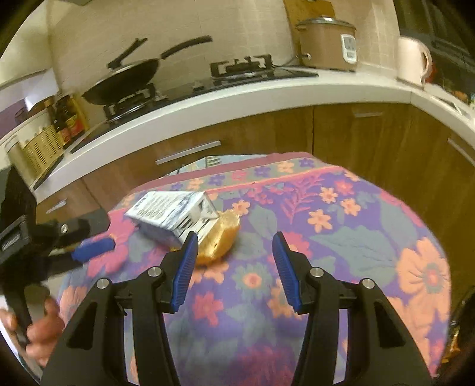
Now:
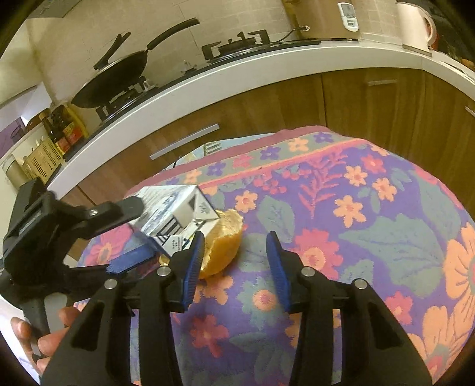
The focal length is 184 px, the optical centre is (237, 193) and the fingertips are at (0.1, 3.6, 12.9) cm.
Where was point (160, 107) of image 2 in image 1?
[169, 119]
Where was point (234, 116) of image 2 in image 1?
[234, 136]
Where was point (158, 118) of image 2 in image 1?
[168, 129]
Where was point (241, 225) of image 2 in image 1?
[237, 223]
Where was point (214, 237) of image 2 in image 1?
[215, 232]
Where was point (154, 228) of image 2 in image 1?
[174, 223]
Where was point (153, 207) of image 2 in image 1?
[169, 208]
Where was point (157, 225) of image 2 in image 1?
[176, 221]
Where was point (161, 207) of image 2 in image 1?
[176, 207]
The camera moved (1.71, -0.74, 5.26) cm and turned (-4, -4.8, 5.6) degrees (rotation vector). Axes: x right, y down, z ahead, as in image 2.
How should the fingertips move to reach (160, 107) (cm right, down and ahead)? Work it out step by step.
Same point in image 1: (169, 119)
Lens distortion: too large to triangulate
Depth: about 26.1 cm
Right of the camera: about -12.7 cm
Down from the camera: about -14.3 cm
Offset = (right, down, depth) - fingertips = (-12.7, -14.3, 26.1) - (0.1, 3.6, 12.9) = (-12.8, -17.9, 13.2) cm
Would the fingertips close on that exact spot? no
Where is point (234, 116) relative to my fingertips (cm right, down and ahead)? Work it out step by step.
Same point in image 1: (234, 136)
Lens distortion: small
With the camera's turn undone = (234, 136) rotated by (4, 4.8, -5.6) degrees = (243, 121)
Shift in x = 243 - 234 = 9 px, too small to triangulate
Depth: about 31.2 cm
Right of the camera: about -0.5 cm
Down from the camera: about -13.8 cm
Offset = (right, down, depth) - fingertips = (-0.5, -13.8, 31.2) - (0.1, 3.6, 12.9) = (-0.6, -17.4, 18.3) cm
Would the fingertips close on that exact spot? no
